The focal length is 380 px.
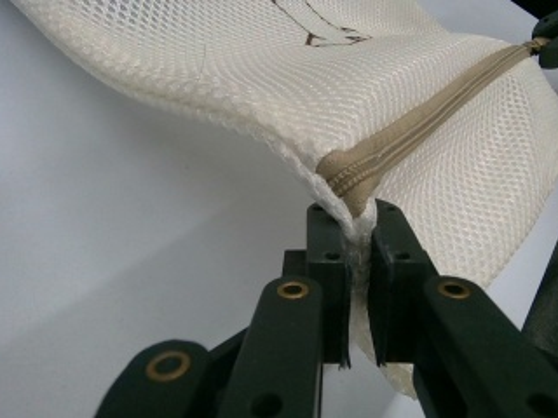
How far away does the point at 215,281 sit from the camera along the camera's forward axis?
0.436ft

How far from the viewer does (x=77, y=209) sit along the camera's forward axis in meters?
0.134

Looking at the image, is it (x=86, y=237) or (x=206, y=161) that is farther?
(x=206, y=161)

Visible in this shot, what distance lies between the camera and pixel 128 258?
5.09 inches

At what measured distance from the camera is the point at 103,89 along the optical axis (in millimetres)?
167

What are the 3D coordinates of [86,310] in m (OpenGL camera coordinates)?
(-0.057, -0.030, -0.117)

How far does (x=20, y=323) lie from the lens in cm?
11.1

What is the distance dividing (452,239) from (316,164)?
0.072m

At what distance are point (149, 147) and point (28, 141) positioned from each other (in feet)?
0.131

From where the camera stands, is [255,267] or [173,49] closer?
[255,267]

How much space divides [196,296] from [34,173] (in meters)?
0.071

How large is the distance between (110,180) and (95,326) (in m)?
0.054

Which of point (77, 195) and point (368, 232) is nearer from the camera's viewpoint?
point (368, 232)

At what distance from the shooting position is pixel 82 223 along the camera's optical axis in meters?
0.132

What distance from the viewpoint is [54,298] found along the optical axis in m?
0.117

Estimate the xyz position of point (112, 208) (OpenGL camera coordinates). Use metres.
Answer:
(-0.058, 0.000, -0.138)

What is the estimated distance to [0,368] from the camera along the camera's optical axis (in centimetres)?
10.4
